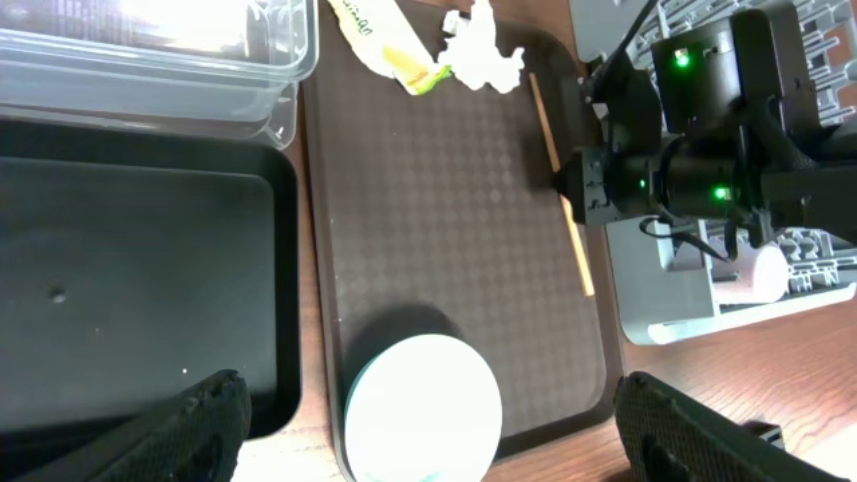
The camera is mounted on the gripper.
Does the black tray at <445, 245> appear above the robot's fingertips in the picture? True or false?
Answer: True
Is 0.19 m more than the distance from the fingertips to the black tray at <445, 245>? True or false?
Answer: False
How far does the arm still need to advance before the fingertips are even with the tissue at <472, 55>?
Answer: 35.6 cm
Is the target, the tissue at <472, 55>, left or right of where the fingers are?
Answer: Right
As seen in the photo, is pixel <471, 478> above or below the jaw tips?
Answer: Below
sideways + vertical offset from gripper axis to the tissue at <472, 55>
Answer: 3.5 cm to the right; 5.0 cm up
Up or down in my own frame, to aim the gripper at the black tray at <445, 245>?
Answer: Down
